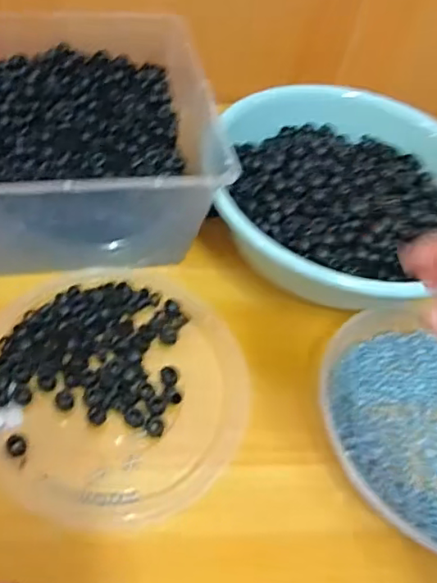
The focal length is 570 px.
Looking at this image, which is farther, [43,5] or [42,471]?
[43,5]

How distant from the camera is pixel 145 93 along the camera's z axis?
658mm

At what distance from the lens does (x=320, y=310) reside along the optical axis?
1.977ft

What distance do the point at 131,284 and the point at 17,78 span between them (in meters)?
0.28

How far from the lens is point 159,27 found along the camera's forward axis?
660 millimetres

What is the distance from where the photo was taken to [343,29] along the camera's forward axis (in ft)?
2.42

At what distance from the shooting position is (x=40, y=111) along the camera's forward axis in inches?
24.14

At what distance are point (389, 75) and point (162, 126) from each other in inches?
14.14

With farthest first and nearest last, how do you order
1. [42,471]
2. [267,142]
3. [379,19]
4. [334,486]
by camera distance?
[379,19] > [267,142] > [334,486] > [42,471]

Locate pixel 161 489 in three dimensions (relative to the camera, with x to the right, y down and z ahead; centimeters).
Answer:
(-4.7, 15.4, 47.0)

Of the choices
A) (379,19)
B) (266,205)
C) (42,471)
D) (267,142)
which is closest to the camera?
(42,471)

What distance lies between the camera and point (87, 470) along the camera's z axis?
1.522 feet

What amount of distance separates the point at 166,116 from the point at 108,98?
0.08 m

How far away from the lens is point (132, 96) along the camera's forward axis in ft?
2.18

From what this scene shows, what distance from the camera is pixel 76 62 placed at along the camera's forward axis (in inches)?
25.06

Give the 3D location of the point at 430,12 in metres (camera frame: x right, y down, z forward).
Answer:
(0.274, -0.366, 0.753)

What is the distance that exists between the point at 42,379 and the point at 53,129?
29.2 cm

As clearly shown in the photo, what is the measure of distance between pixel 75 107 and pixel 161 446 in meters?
0.39

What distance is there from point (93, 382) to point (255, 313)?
18.1cm

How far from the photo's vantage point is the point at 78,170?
2.053 feet

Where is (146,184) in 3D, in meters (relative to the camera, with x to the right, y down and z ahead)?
(-0.062, -0.090, 0.472)

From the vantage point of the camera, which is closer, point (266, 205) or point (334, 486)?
point (334, 486)

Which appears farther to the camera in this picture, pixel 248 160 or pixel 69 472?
pixel 248 160
